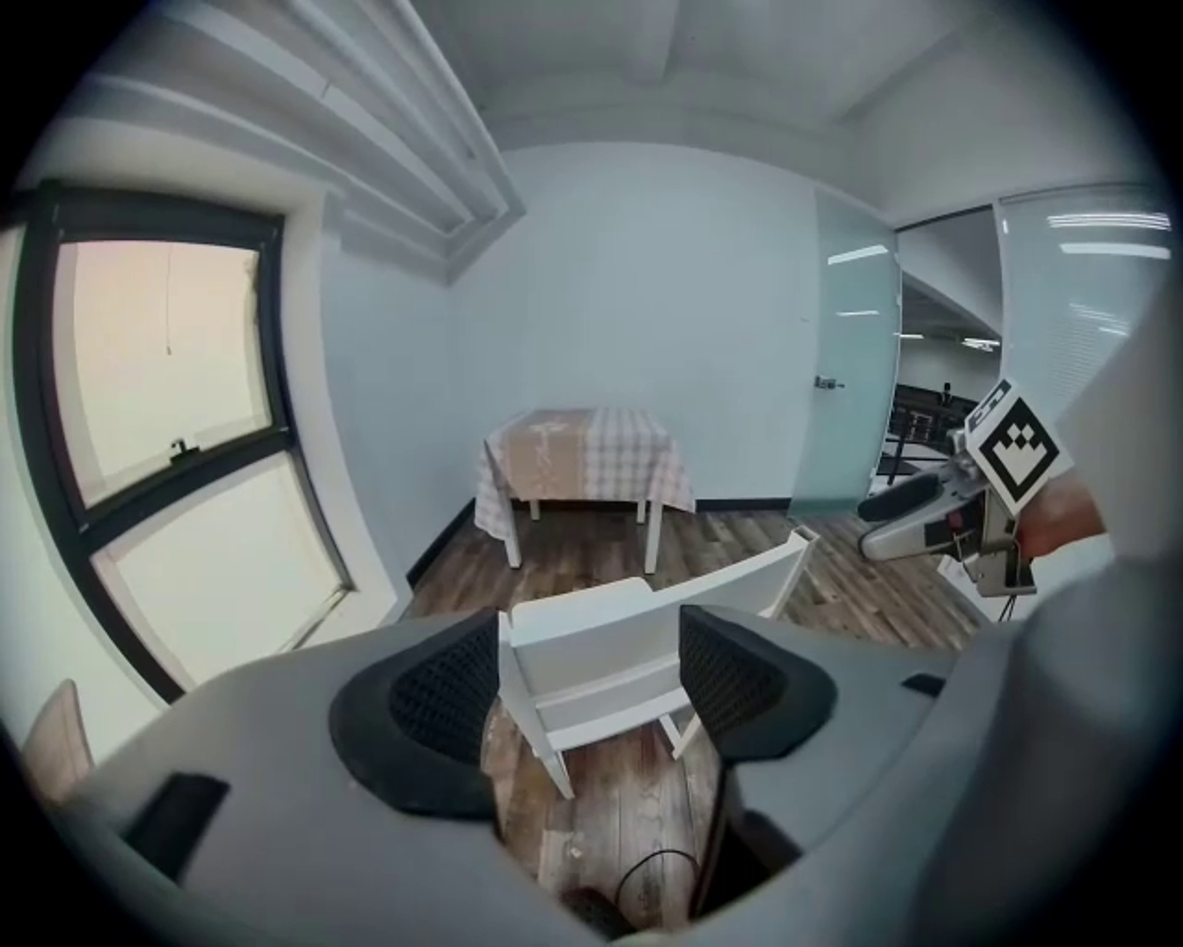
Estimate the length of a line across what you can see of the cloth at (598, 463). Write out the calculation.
Actual span ≈ 86.6 cm
Opposite edges: (479, 481), (678, 452)
Apparent span = sqrt((678 - 479)^2 + (481 - 452)^2) = 201 px
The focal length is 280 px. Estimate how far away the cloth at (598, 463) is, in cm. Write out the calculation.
Depth = focal length * actual span / apparent span = 280 * 86.6 / 201 = 120.6 cm
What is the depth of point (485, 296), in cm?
149.9
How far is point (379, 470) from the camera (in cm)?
104.5
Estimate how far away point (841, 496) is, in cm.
183.1
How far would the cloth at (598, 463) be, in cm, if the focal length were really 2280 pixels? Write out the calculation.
Depth = focal length * actual span / apparent span = 2280 * 86.6 / 201 = 982.3 cm
